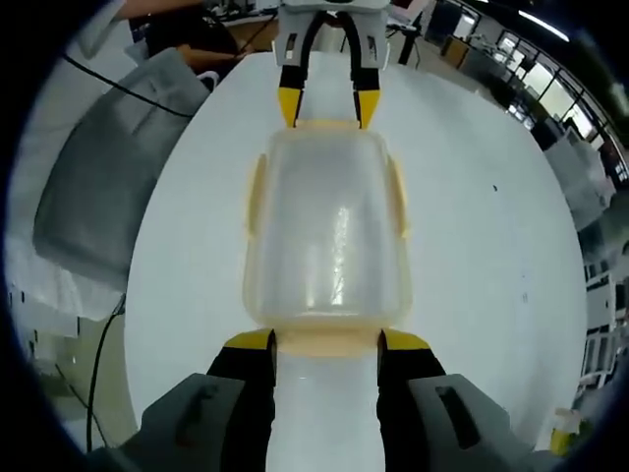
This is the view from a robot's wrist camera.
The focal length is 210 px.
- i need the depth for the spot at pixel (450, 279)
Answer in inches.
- 8.6 in
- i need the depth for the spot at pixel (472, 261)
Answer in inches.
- 9.0 in
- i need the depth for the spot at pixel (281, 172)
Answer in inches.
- 8.3 in
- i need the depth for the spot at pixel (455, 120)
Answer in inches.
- 13.9 in
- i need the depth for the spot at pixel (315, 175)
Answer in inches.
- 8.3 in
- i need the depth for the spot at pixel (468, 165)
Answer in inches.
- 11.7 in
